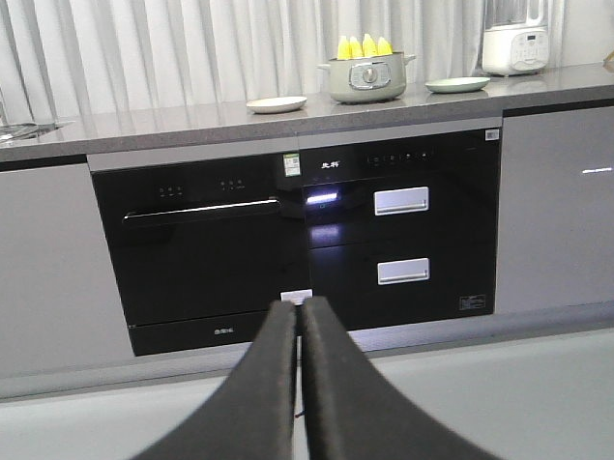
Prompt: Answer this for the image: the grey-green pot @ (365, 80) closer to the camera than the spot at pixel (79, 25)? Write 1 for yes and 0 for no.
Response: 1

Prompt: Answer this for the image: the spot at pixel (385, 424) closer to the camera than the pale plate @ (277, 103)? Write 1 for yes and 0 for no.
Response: 1

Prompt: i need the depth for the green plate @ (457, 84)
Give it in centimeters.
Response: 146.6cm

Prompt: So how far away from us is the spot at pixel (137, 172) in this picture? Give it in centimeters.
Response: 133.6cm

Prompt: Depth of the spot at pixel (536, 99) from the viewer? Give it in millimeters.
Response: 1354mm

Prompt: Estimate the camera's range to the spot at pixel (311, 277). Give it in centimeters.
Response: 151.5cm

